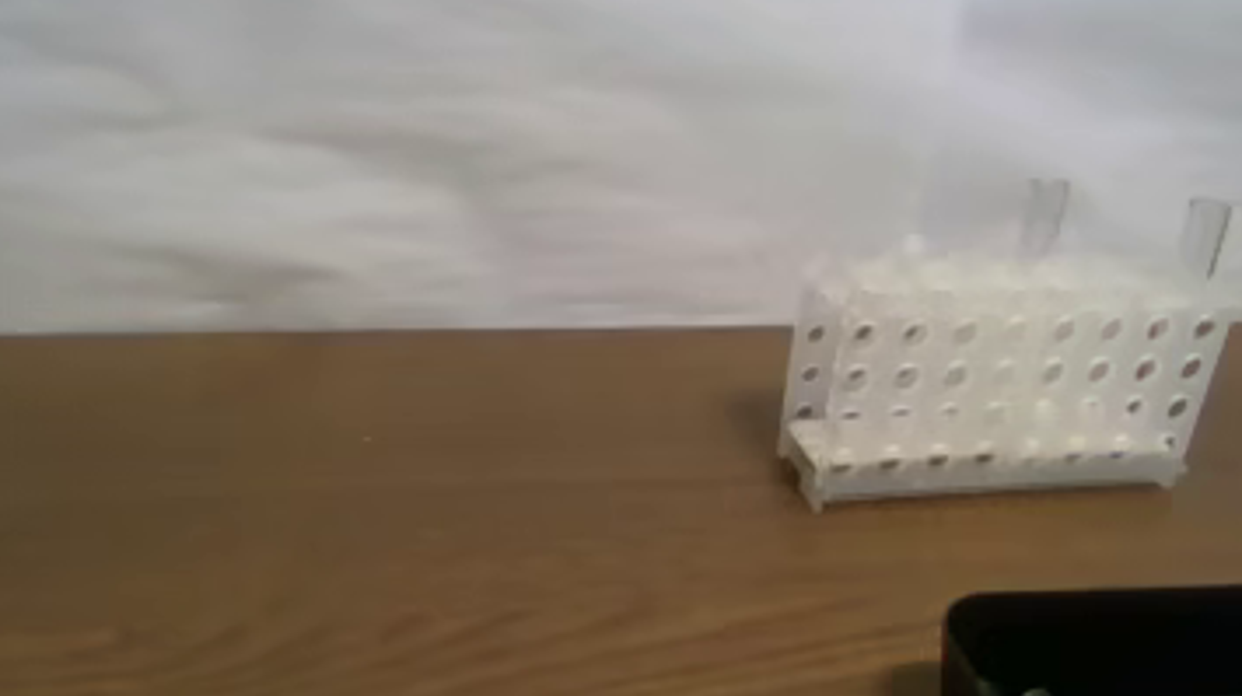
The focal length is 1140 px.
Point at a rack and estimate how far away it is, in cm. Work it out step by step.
Location: (1002, 386)
Edge pixels: (792, 356), (1225, 325)
Apparent size = sqrt((1225 - 792)^2 + (356 - 325)^2) = 434 px
Actual size: about 18.6 cm
Depth = focal length * actual size / apparent size = 1140 * 18.6 / 434 = 48.9 cm
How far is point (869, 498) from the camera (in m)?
0.494
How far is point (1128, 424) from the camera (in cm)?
49.8
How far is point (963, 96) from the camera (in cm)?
60.3
